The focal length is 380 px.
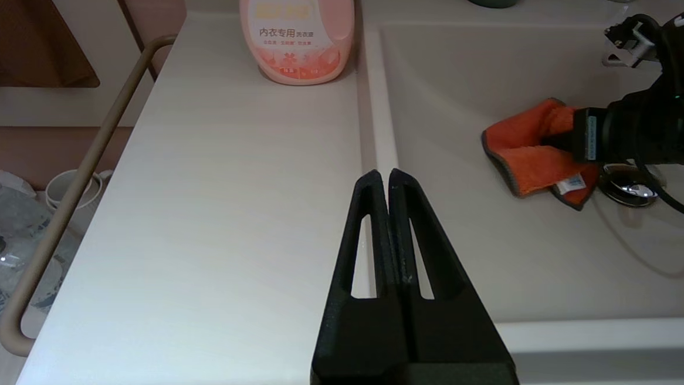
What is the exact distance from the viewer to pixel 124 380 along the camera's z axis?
0.791ft

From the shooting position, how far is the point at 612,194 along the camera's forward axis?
42.5 centimetres

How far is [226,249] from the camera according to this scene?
0.306 meters

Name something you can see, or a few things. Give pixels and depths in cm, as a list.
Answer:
- towel (527, 154): 41.2 cm
- chrome drain plug (627, 189): 42.3 cm
- counter (222, 206): 33.4 cm

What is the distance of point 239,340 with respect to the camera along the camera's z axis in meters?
0.259

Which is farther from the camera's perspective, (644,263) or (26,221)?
(26,221)

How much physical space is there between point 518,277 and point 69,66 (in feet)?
2.414

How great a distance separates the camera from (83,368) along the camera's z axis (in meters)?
0.245

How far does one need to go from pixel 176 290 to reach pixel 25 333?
11.9cm

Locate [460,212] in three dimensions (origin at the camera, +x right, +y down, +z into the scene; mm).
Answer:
(126, 21, 398)

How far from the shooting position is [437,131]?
1.504 feet

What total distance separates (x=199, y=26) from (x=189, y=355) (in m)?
0.431

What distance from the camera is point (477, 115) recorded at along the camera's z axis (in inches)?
19.31

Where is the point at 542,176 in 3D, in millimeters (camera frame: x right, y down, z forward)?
(218, -18, 406)

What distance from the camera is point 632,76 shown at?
0.459m

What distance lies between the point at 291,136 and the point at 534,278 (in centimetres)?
27.8

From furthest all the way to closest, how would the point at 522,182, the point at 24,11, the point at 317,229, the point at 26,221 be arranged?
1. the point at 26,221
2. the point at 24,11
3. the point at 522,182
4. the point at 317,229

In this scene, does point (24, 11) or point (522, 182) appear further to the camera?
point (24, 11)
